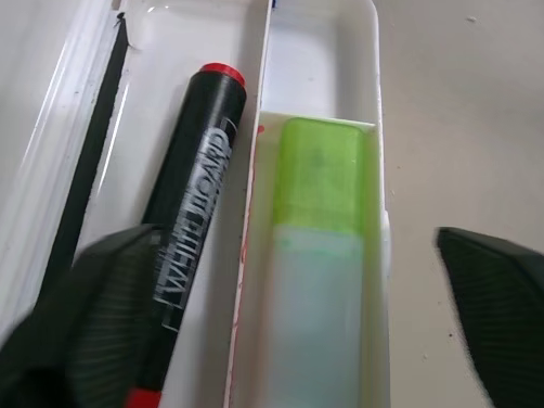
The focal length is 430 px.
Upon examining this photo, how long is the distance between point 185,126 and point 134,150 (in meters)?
0.020

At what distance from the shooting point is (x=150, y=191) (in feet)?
0.419

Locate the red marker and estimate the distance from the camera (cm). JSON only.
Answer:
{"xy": [191, 190], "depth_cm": 11.7}

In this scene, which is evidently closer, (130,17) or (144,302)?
(144,302)

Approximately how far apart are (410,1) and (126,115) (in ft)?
0.385

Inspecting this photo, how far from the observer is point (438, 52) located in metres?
0.157

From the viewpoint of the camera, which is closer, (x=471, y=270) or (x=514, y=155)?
(x=471, y=270)

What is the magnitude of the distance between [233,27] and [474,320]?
0.124 metres

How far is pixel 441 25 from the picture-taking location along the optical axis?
163 millimetres

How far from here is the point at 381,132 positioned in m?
0.130

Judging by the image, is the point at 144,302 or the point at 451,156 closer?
the point at 144,302

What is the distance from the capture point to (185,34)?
0.151 metres

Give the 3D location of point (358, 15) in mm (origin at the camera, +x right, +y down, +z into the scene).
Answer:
(31, -68, 154)

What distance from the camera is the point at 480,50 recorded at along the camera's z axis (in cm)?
16.0

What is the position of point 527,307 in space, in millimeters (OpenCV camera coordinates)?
(43, 17, 70)

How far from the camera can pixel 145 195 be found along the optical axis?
0.127 meters

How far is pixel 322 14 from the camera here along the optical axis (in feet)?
0.518

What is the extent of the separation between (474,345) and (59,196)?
0.109 m
